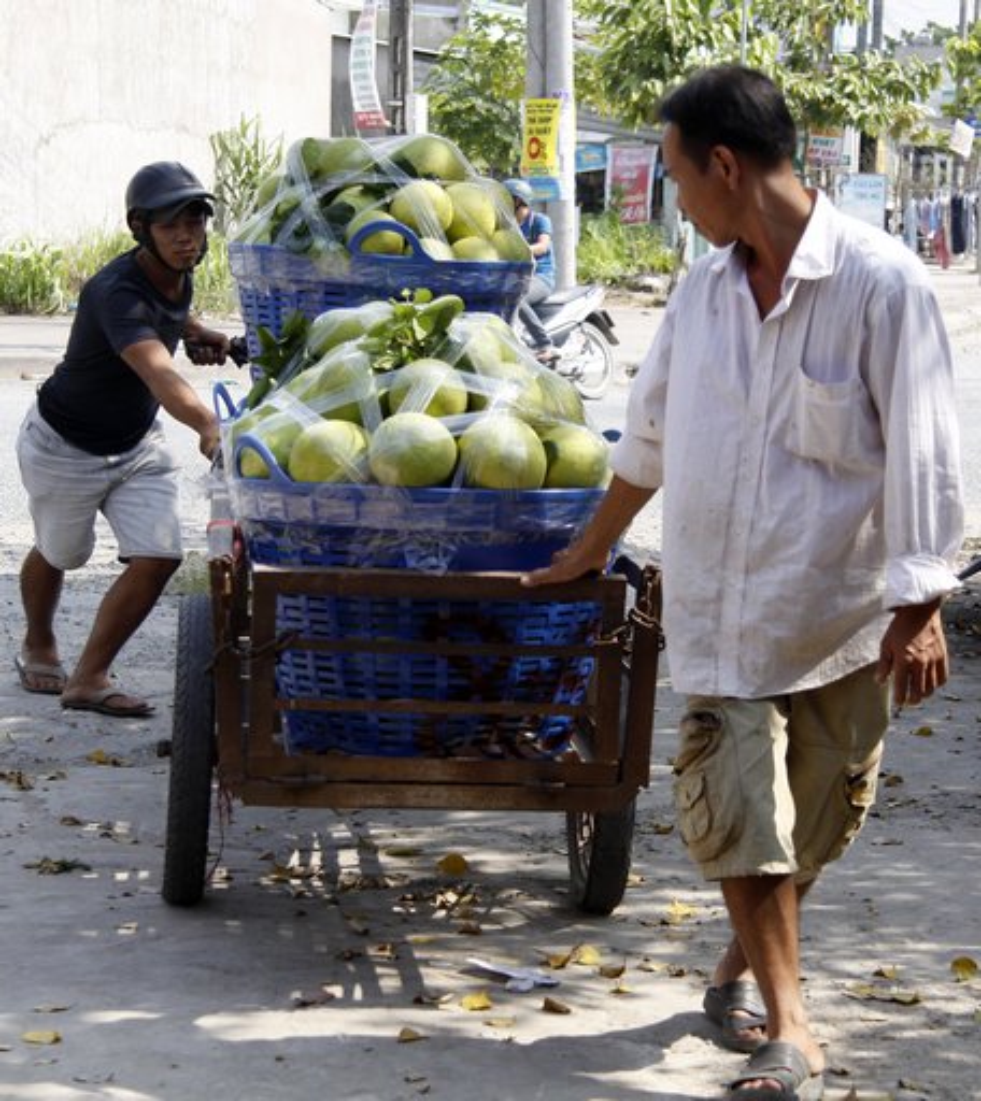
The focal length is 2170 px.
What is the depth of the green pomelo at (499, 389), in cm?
486.3
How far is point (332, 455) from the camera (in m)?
4.60
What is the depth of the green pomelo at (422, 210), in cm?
573.0
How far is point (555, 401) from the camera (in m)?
4.95
